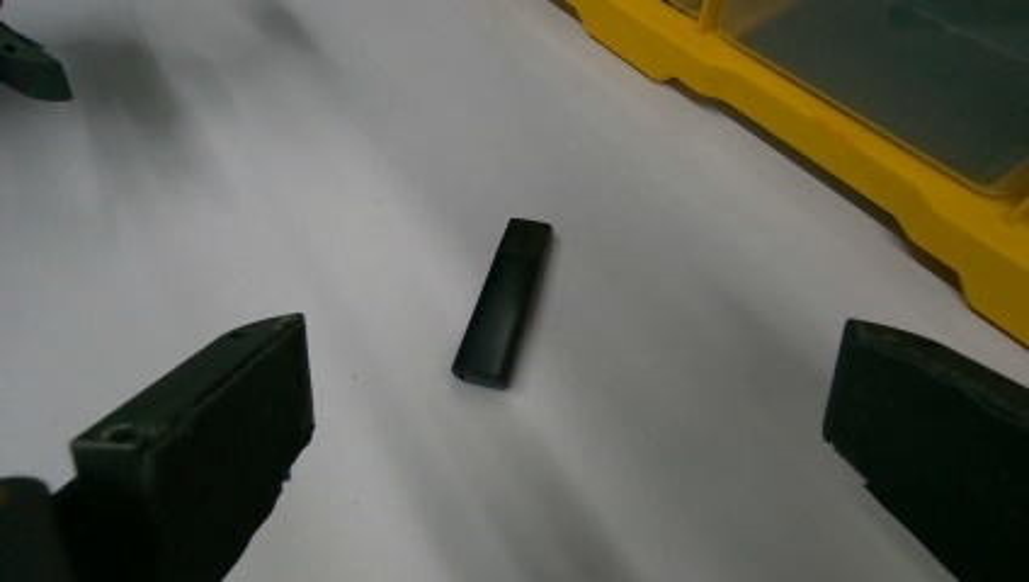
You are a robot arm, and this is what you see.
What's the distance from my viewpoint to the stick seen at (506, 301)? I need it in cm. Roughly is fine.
17 cm
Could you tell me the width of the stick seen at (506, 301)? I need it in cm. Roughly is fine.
2 cm
